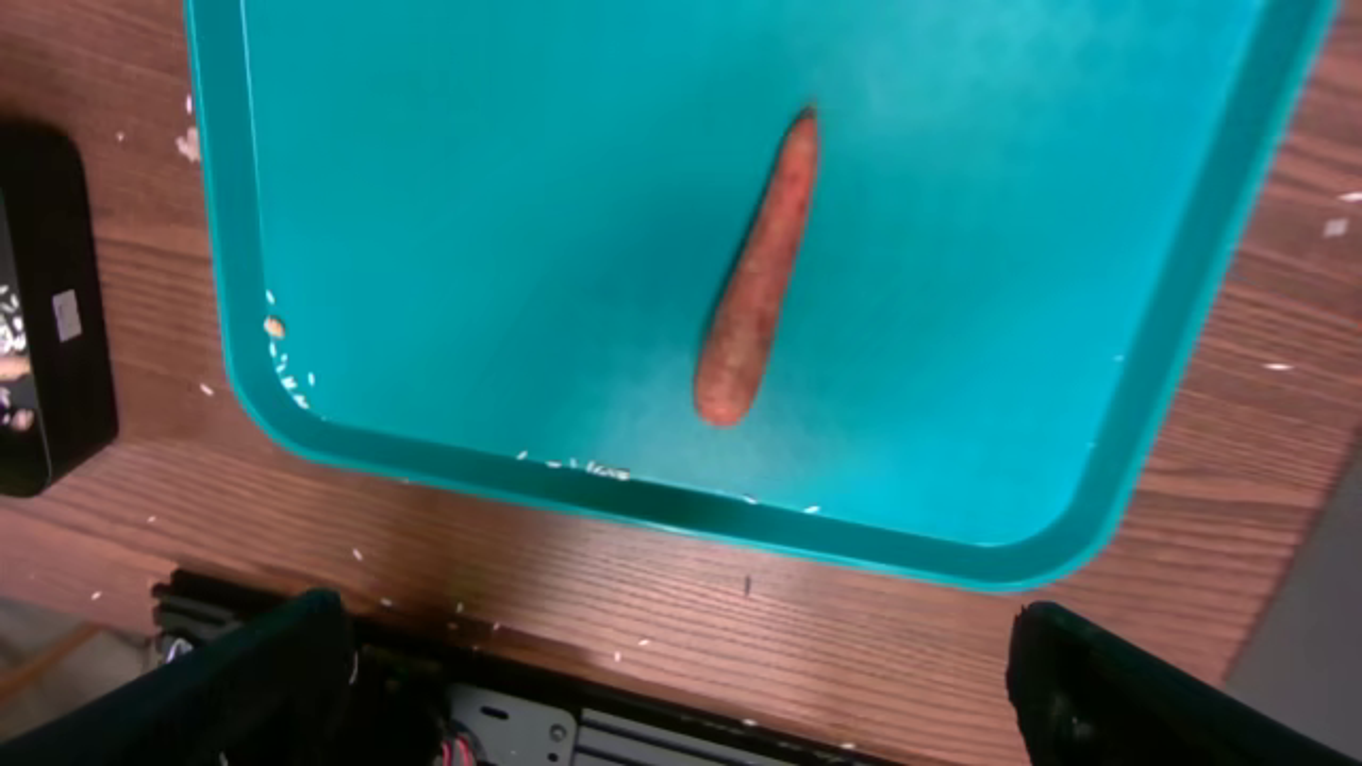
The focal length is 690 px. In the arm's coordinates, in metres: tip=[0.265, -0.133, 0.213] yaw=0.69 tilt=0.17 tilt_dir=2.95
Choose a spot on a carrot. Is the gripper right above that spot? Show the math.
Carrot: at (735, 354)
Where the gripper would land: (735, 319)
Error right in the image ≈ 0.001 m
Error up in the image ≈ -0.013 m
Image right, in the arm's axes = (cos(yaw), sin(yaw)) = (cos(0.69), sin(0.69)) = (0.771, 0.637)
Image up, in the arm's axes = (-sin(yaw), cos(yaw)) = (-0.637, 0.771)
Move = error right × image right + error up × image up = 0.001 × (0.771, 0.637) + (-0.013) × (-0.637, 0.771) = (0.009, -0.009) m
Target = tip + move = (0.265, -0.133) + (0.009, -0.009) = (0.274, -0.142) m
Length of the move = √(0.009² + (-0.009)²) = 0.013 m
Lined up (within 0.02 m)? 0.013 < 0.02, so yes
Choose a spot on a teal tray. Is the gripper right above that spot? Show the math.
Teal tray: at (490, 160)
Where the gripper would land: (735, 319)
Error right in the image ≈ -0.105 m
Error up in the image ≈ 0.058 m
Image right, in the arm's axes = (cos(yaw), sin(yaw)) = (cos(0.69), sin(0.69)) = (0.771, 0.637)
Image up, in the arm's axes = (-sin(yaw), cos(yaw)) = (-0.637, 0.771)
Move = error right × image right + error up × image up = -0.105 × (0.771, 0.637) + 0.058 × (-0.637, 0.771) = (-0.118, -0.022) m
Target = tip + move = (0.265, -0.133) + (-0.118, -0.022) = (0.147, -0.155) m
Length of the move = √((-0.118)² + (-0.022)²) = 0.120 m
Lined up (within 0.02 m)? 0.120 ≥ 0.02, so no
